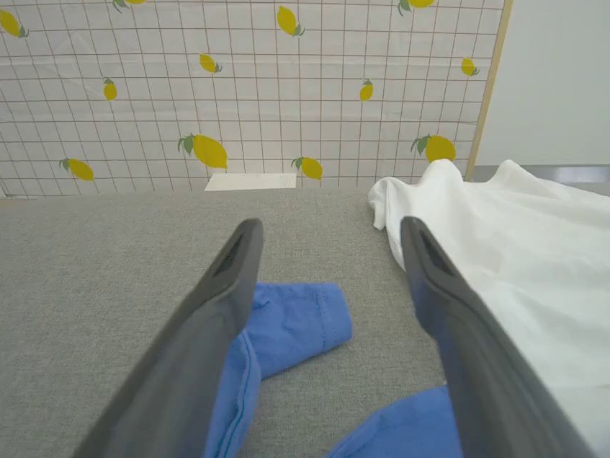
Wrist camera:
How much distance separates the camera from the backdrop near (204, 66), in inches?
29.9
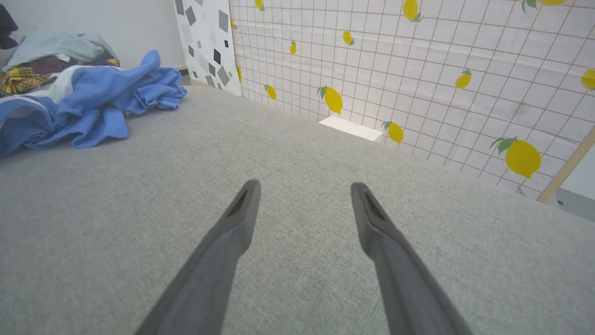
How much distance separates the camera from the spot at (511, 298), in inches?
5.2
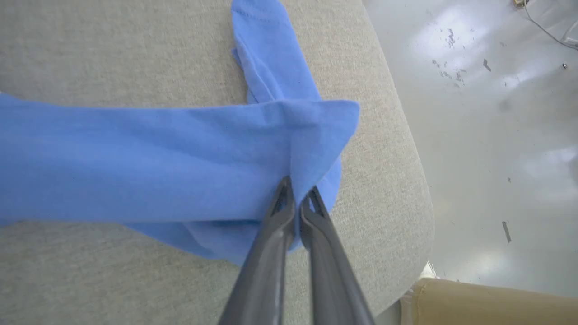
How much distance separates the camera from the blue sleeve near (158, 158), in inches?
4.6
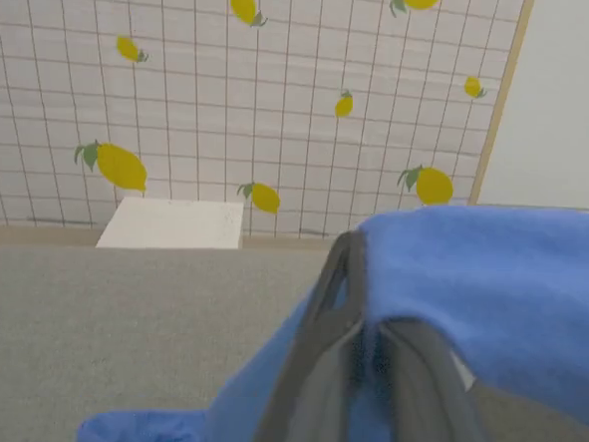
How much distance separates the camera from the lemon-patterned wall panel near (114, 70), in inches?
32.1
